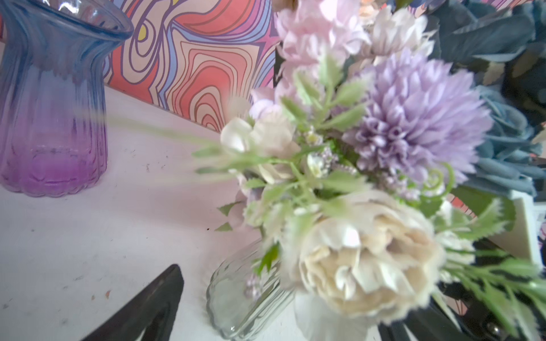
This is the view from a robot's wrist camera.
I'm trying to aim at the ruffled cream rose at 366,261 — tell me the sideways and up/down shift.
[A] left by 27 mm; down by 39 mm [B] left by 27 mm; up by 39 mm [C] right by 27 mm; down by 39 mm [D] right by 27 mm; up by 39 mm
D
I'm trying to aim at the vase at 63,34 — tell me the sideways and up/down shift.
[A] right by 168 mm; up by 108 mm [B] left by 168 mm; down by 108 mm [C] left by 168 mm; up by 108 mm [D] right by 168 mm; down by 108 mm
C
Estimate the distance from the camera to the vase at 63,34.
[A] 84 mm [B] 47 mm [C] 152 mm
C
